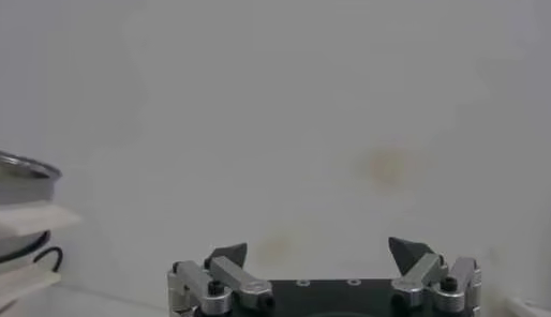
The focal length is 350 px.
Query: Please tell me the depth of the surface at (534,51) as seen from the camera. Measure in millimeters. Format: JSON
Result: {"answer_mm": 564}
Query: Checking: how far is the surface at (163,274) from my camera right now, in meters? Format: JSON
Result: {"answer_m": 0.606}
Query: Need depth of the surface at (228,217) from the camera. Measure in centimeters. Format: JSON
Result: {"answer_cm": 59.8}
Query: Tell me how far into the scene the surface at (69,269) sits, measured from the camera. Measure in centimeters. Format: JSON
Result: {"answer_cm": 62.1}
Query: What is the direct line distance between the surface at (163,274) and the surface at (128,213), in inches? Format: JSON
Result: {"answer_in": 4.7}
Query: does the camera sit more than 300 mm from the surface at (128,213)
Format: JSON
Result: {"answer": true}
